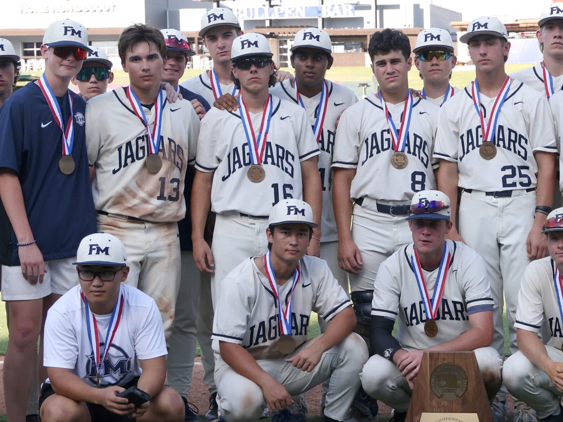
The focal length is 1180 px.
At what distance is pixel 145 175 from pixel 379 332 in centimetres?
155

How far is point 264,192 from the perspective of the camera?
677 centimetres

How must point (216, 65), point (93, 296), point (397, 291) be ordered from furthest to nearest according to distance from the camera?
point (216, 65) → point (397, 291) → point (93, 296)

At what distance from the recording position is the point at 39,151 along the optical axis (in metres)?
6.39

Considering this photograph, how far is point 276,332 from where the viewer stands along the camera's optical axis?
6.42 metres

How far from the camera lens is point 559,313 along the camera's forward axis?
628 cm

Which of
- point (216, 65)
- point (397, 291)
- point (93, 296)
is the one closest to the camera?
point (93, 296)

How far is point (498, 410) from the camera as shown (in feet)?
22.6

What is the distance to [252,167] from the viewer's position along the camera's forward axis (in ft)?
22.4

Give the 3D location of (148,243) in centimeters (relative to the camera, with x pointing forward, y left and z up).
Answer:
(658, 72, -18)

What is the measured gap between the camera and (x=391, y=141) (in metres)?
6.95

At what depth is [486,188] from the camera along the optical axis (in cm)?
686

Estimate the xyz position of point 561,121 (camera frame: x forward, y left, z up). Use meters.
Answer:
(6.88, -1.66, 0.53)

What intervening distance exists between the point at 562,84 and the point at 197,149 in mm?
2344

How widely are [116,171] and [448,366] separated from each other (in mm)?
2133

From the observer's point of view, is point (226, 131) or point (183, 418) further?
point (226, 131)

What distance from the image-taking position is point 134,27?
694 cm

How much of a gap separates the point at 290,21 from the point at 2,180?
6248 centimetres

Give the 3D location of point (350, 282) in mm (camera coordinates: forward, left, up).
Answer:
(7693, -452, -467)

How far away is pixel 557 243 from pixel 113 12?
242ft

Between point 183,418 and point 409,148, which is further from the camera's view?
point 409,148

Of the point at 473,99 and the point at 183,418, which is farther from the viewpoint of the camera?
the point at 473,99

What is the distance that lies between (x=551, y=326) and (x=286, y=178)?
1.73 m
